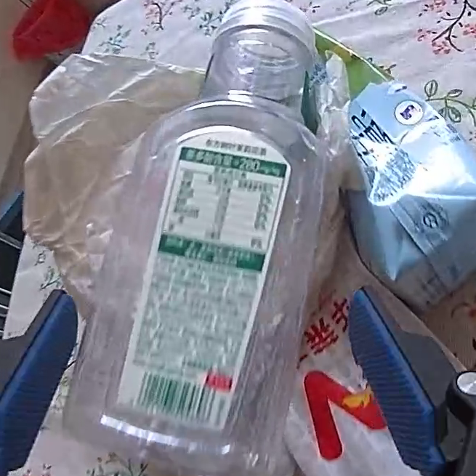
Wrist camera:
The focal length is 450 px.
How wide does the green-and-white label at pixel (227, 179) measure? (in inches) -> Approximately 1.1 in
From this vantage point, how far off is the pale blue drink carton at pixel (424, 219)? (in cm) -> Approximately 11.8 cm
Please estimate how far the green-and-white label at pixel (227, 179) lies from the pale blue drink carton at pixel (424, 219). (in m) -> Approximately 0.058 m
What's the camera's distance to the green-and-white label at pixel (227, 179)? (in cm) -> Approximately 11.5 cm
